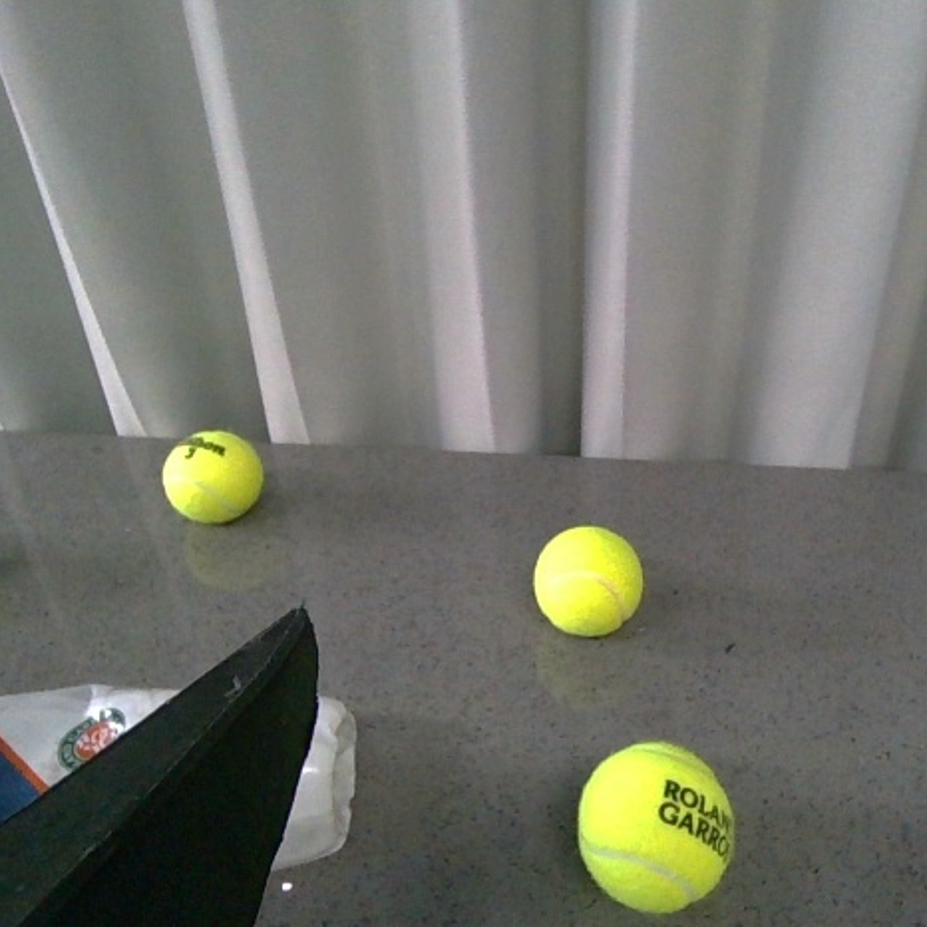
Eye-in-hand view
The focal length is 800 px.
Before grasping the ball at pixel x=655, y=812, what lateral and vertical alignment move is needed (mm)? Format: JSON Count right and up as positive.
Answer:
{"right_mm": 26, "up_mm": -211}
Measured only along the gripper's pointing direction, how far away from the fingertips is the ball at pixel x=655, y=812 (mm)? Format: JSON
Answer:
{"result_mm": 127}
